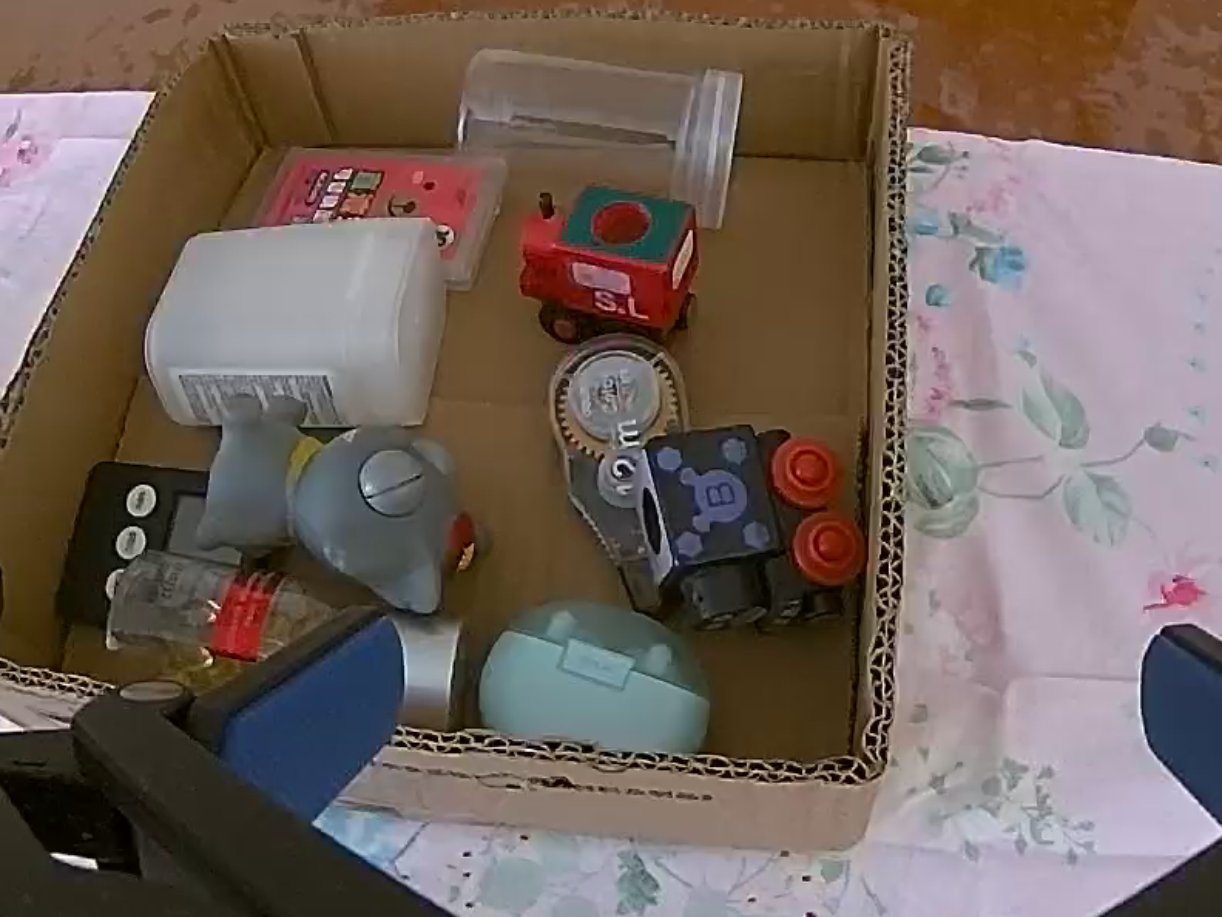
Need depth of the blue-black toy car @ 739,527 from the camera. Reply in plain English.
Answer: The camera is separated from the blue-black toy car @ 739,527 by 0.28 m.
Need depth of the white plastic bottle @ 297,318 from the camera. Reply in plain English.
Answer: The camera is separated from the white plastic bottle @ 297,318 by 0.31 m.
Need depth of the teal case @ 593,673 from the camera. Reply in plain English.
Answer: The camera is separated from the teal case @ 593,673 by 0.28 m.
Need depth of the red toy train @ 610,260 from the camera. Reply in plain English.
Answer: The camera is separated from the red toy train @ 610,260 by 0.32 m.
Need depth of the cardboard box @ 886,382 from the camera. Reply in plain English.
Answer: The camera is separated from the cardboard box @ 886,382 by 0.28 m.
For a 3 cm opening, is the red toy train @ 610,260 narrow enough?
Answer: no
